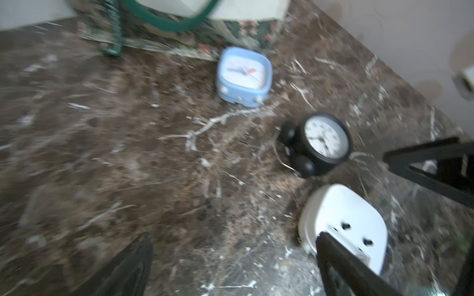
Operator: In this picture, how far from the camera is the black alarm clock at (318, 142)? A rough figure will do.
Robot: 24 cm
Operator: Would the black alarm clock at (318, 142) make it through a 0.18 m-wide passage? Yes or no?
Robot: yes
